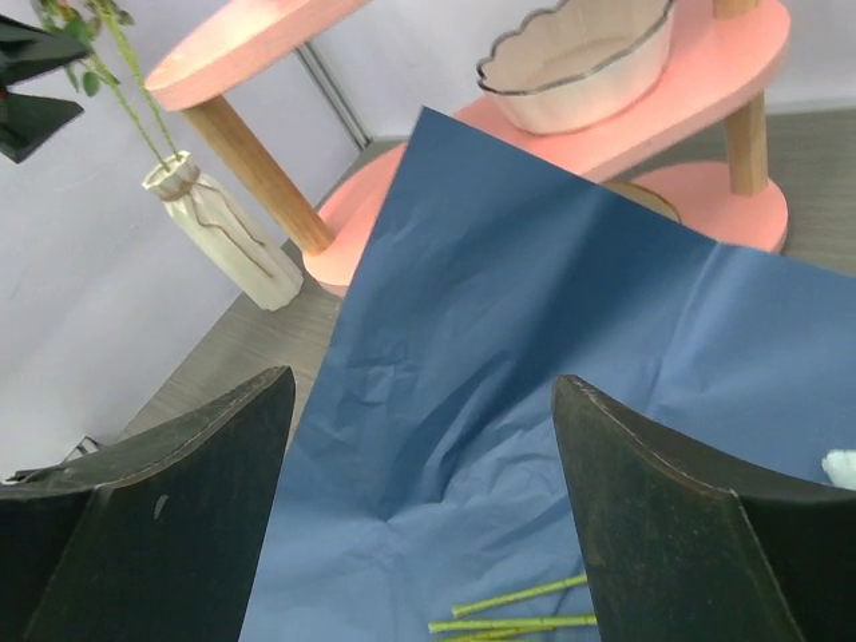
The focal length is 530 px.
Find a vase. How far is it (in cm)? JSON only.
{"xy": [194, 199], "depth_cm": 64.6}
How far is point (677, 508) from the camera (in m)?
0.076
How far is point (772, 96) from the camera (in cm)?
57.6
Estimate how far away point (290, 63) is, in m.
0.931
